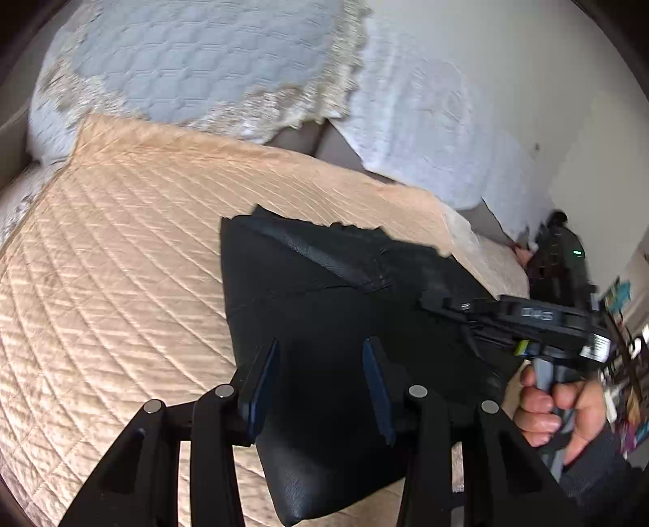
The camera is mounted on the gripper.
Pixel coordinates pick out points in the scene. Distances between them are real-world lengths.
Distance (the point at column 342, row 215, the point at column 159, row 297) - 336 mm
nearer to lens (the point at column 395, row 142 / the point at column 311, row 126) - the point at column 311, row 126
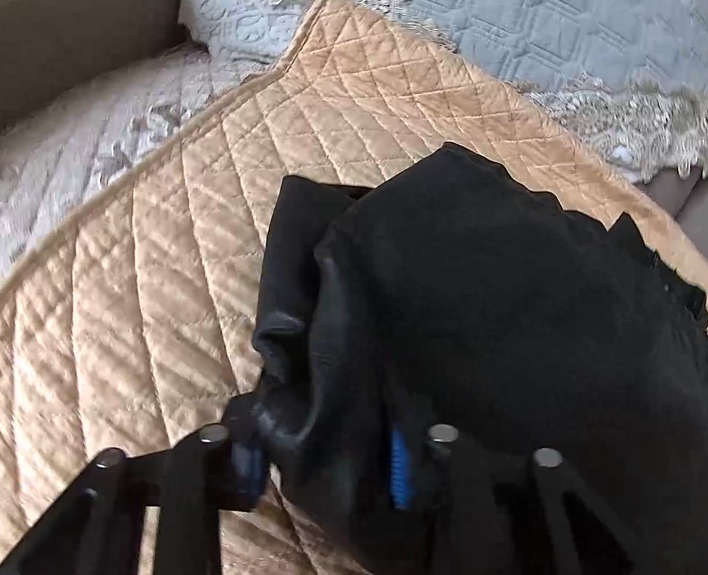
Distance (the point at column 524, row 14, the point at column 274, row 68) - 252 mm
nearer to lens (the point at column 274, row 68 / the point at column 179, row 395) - the point at column 179, row 395
